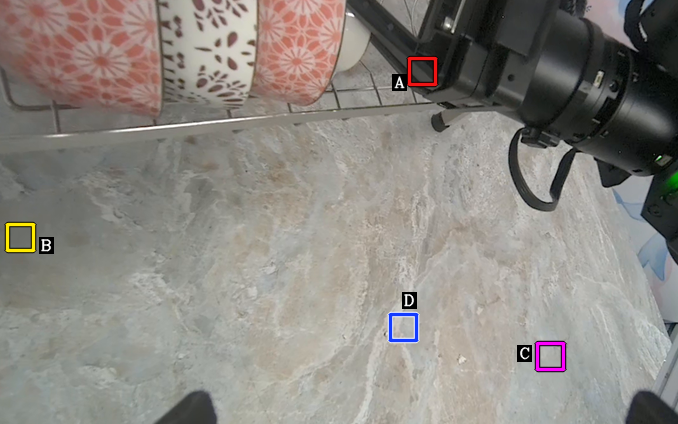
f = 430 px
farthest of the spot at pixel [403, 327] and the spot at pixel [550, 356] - the spot at pixel [550, 356]
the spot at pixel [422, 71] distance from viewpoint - 186 mm
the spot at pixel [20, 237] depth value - 225 mm
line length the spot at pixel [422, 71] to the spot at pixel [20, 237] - 192 mm
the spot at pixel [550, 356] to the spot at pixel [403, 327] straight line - 180 mm
